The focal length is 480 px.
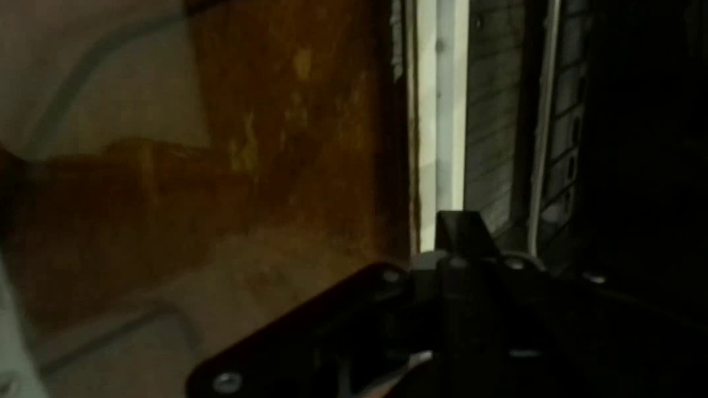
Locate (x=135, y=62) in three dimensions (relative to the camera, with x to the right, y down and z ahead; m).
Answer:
(-0.062, -0.039, 0.139)

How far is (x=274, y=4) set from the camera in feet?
0.549

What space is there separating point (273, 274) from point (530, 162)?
0.560ft

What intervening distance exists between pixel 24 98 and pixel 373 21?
0.132 metres

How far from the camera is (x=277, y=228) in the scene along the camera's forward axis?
0.196 m

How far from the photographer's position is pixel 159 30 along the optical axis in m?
0.142

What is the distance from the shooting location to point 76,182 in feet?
0.447

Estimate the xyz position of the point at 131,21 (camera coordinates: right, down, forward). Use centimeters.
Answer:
(-6.1, -4.9, 13.6)

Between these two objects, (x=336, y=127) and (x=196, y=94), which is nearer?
(x=196, y=94)

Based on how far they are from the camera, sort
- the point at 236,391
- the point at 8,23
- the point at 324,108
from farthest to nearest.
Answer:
the point at 324,108, the point at 8,23, the point at 236,391

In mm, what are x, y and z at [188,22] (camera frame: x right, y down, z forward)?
(-50, -53, 147)

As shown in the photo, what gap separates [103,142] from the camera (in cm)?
13.9

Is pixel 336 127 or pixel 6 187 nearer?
pixel 6 187

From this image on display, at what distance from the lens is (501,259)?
5.13 inches

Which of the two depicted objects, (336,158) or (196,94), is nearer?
(196,94)

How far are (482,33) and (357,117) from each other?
0.075 meters

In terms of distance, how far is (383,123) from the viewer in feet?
0.744

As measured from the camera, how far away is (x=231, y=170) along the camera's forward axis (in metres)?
0.172

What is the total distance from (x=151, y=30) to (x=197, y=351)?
0.113 meters

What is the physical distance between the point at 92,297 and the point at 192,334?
1.63 inches

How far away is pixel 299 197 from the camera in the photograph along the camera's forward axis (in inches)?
7.86

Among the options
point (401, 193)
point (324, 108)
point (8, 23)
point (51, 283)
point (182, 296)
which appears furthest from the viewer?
point (401, 193)

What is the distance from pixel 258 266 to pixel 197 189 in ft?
0.145
